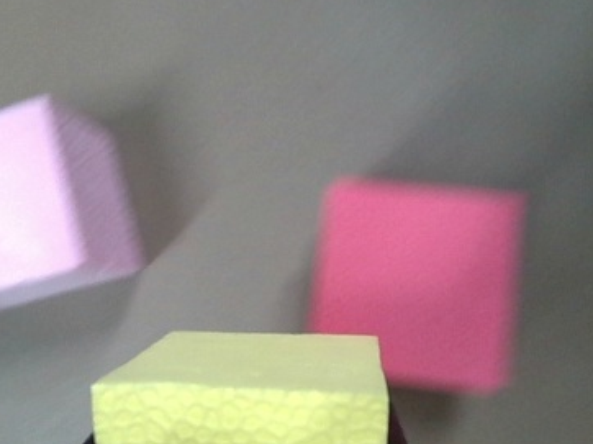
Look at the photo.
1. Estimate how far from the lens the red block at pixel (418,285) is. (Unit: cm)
~19.8 cm
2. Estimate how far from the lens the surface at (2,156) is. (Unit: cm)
~21.2 cm
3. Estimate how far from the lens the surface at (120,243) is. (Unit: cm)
~24.8 cm
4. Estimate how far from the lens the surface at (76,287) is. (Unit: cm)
~26.1 cm
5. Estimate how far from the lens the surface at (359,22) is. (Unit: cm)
~26.9 cm
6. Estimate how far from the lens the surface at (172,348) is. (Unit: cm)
~16.0 cm
